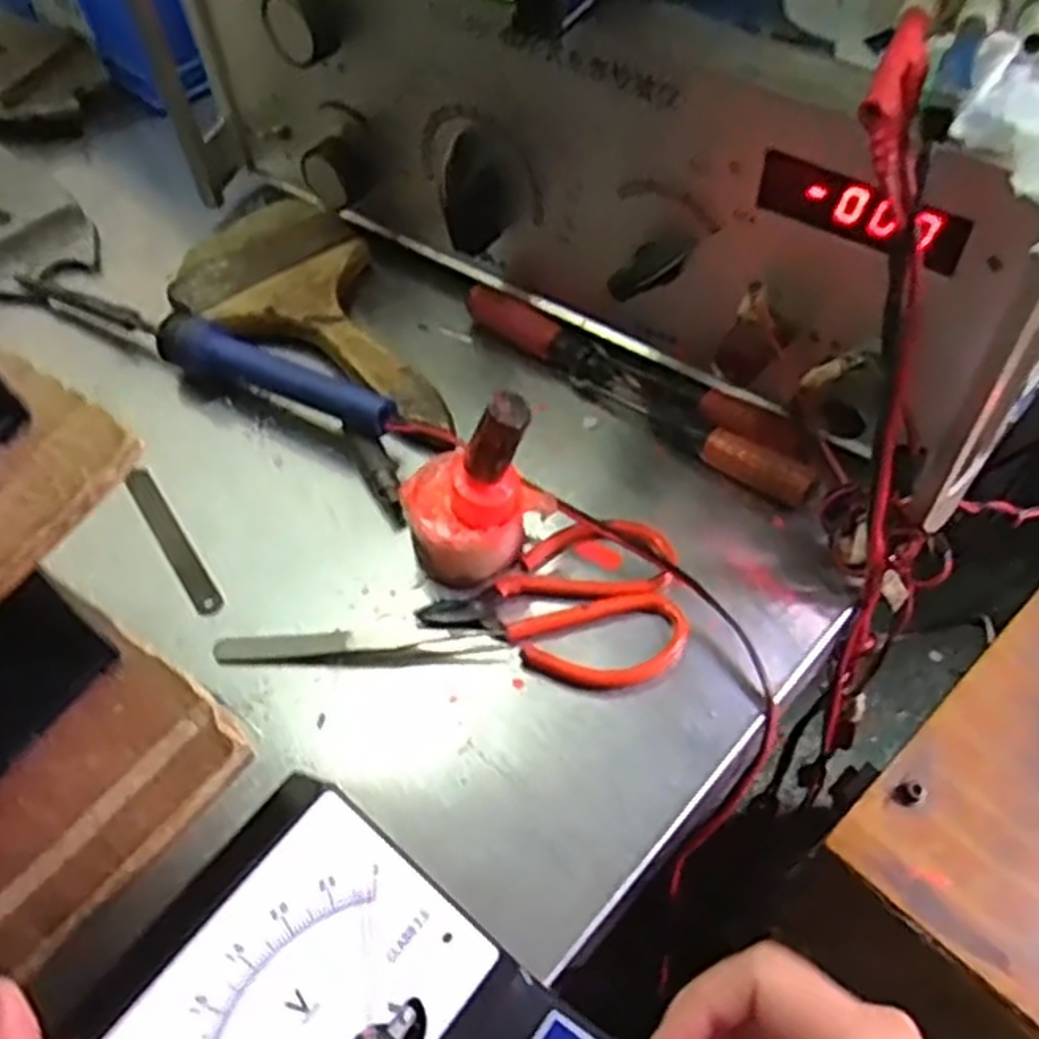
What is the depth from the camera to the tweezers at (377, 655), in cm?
38.1
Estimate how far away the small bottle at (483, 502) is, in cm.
37.1
